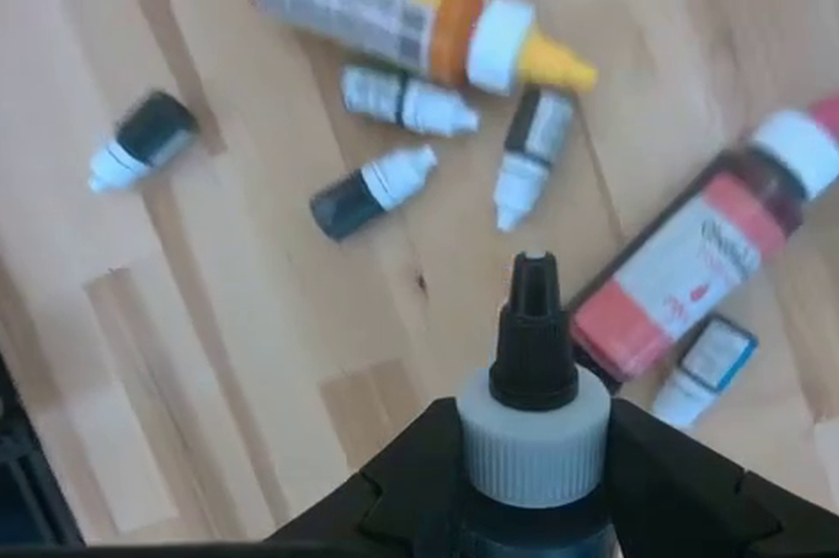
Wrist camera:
> Which of the dark food coloring bottle at (157, 130) or the white cap at (788, 137) could be slid right, as the camera sees it, without getting any closer to the other?
the white cap
> If a gripper meant to grasp the leftmost of the dark food coloring bottle at (157, 130) or the white cap at (788, 137) in the image slipped onto the other one, which did it end up grasping?
the white cap
